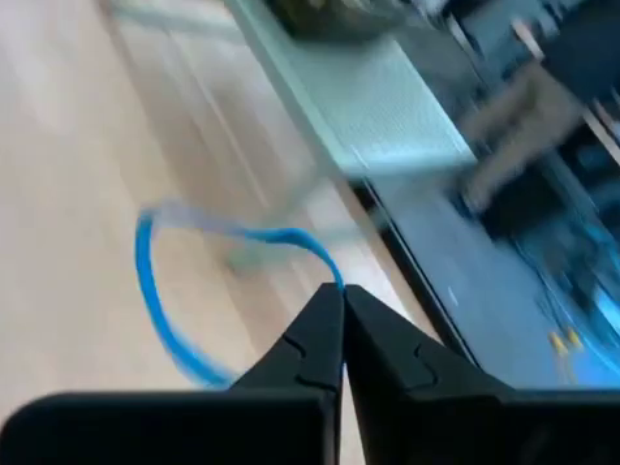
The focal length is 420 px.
Q: Compare the depth of the point at 262,150 and the point at 33,369. Which is farther?
A: the point at 262,150
Q: Find out if the point at 59,334 is farther than 60 centimetres from the camera
A: no
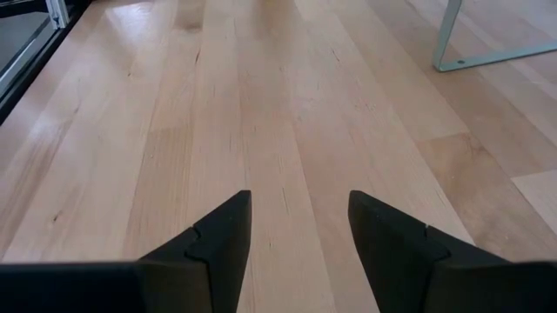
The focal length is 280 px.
Q: Compare the depth of the point at 52,182 and the point at 138,30. Which is farther?
A: the point at 138,30
Q: Find out if the point at 43,242 is farther than 8.9 centimetres from the camera
A: yes
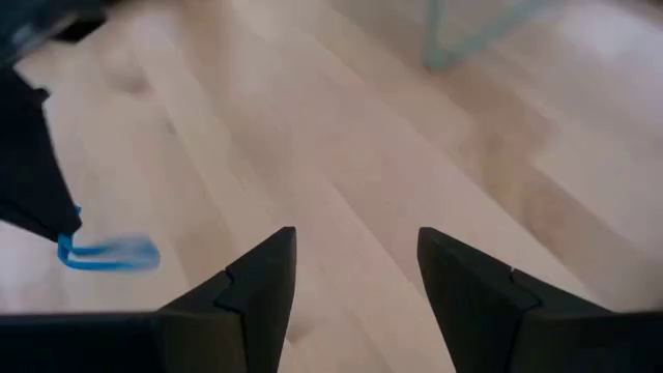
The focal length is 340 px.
Q: Compare the depth of the point at 359,347 and the point at 132,19. Which is farther?
A: the point at 132,19
Q: Find out if the point at 297,327 is farther than 10 centimetres from the camera
A: yes
